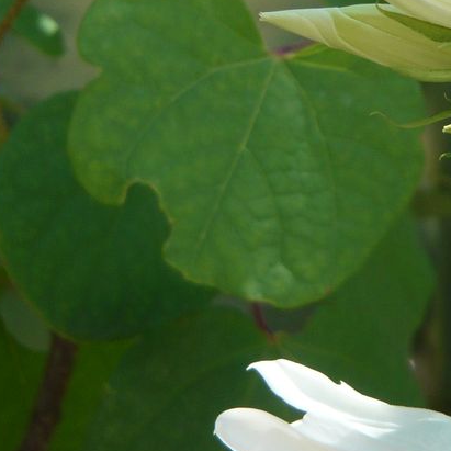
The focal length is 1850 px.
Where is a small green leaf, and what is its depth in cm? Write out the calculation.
Pixel: (241, 138)
Edges: (80, 25), (379, 236)
Apparent size = sqrt((379 - 80)^2 + (236 - 25)^2) = 366 px
True size: about 5.7 cm
Depth = focal length * true size / apparent size = 1850 * 5.7 / 366 = 28.8 cm
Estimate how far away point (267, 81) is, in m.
0.299
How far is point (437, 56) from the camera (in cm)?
19.8
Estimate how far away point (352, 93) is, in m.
0.301
